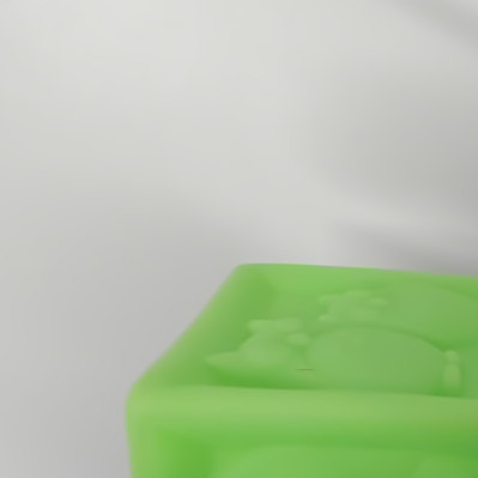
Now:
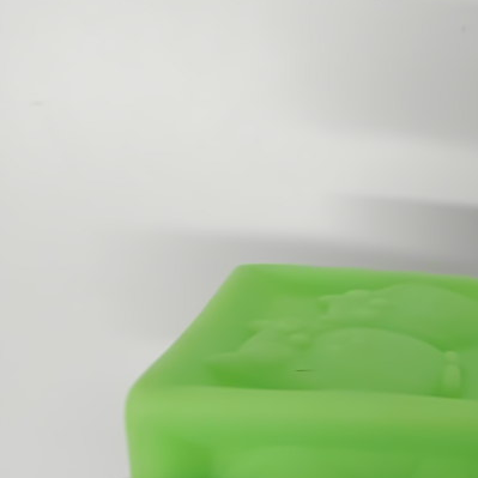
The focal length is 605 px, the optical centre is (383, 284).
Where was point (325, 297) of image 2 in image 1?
moved
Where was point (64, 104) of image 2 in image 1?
out of view
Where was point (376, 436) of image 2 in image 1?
moved
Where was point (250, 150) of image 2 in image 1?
out of view
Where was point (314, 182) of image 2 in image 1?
out of view
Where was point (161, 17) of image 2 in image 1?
out of view
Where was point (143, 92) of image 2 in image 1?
out of view
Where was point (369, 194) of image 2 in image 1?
out of view
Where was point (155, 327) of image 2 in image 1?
out of view
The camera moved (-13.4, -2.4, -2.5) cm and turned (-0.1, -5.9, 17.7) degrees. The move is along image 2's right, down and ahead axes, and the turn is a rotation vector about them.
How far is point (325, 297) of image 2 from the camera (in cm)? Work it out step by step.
Same point in image 1: it moved, so can't triangulate
Estimated depth ≈ 9.7 cm
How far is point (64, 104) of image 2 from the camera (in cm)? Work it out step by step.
Same point in image 1: out of view, so can't triangulate
Estimated depth ≈ 18.8 cm
